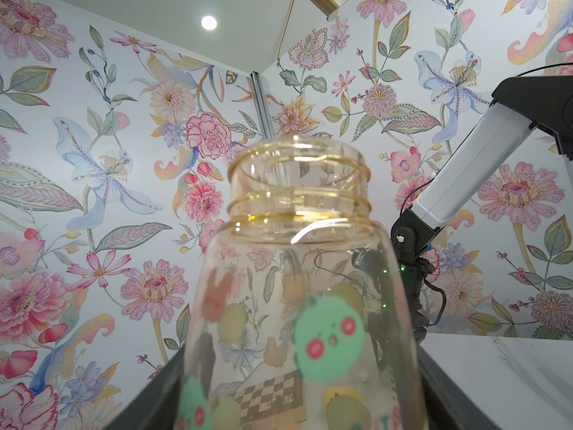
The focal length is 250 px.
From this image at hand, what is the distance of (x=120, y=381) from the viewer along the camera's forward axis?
0.560 meters

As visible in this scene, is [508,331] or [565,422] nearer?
[565,422]

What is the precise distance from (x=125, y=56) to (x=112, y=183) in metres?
0.341

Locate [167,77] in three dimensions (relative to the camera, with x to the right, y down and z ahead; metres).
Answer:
(-0.357, -0.390, 0.771)

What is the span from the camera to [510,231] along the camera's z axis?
0.544 metres

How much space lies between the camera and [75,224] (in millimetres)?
561

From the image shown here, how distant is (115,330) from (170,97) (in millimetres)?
596

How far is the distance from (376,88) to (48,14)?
32.32 inches

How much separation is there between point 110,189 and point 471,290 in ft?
3.025

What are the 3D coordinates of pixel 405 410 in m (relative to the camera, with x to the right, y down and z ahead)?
(0.031, 0.047, 0.063)

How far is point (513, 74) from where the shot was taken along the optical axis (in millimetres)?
506

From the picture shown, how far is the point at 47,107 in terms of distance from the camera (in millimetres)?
566

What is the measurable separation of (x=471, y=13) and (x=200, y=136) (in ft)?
2.603

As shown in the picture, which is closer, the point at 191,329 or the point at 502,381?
the point at 191,329

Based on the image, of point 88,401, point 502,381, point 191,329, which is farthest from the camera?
point 88,401

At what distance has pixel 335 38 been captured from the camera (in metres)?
0.779

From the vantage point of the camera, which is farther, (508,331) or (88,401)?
(508,331)

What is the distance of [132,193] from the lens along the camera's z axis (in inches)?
25.53

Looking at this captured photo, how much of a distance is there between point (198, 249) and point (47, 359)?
342 millimetres

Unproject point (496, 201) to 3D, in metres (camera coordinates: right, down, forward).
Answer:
(0.504, -0.029, 0.556)

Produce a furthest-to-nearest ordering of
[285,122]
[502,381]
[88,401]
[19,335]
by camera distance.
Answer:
[285,122]
[88,401]
[19,335]
[502,381]

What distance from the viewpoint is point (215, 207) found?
805 millimetres

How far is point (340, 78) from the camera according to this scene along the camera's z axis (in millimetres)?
783
